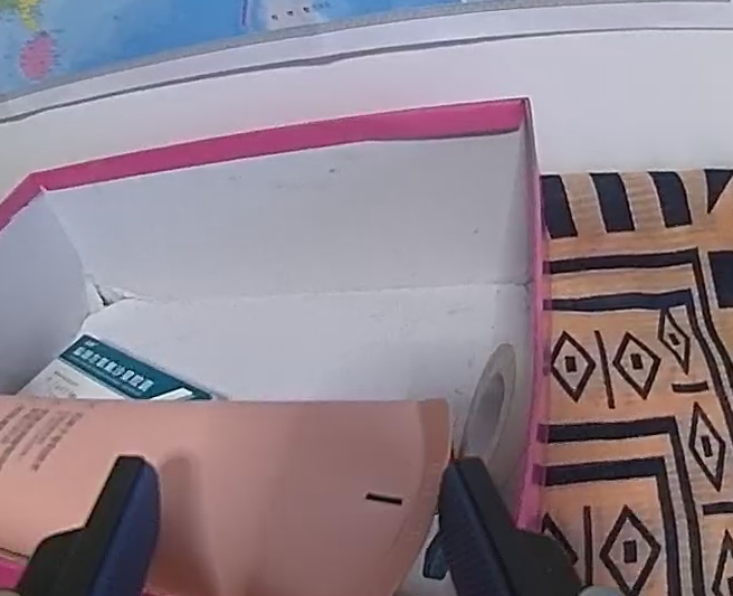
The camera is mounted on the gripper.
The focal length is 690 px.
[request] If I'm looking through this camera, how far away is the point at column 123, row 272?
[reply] 0.414m
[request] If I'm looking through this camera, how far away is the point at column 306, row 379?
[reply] 0.340m
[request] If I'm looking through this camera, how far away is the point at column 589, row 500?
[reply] 0.256m
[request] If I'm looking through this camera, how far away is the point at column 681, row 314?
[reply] 0.327m
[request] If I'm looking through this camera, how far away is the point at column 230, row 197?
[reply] 0.358m
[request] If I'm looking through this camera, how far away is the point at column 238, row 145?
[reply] 0.337m
